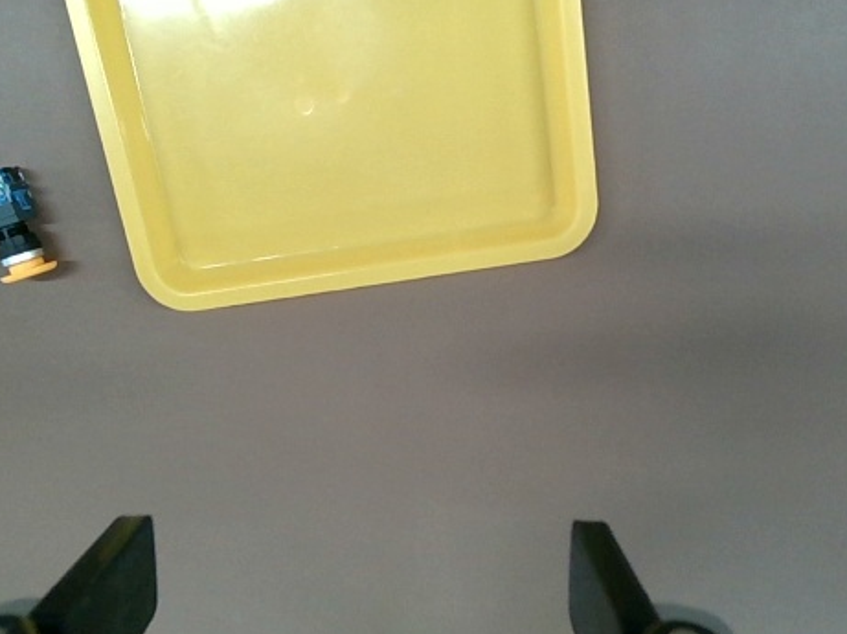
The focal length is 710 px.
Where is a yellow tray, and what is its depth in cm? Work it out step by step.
Pixel: (340, 83)
Endpoints: (96, 121), (585, 47)
Size in the image = √((585 - 96)² + (121 - 47)²) = 495 px
True size ≈ 33.4 cm
Distance = focal length · true size / size in the image = 710 · 33.4 / 495 = 47.9 cm
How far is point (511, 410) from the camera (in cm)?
56.8
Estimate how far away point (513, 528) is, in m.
0.597
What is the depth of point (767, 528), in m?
0.597
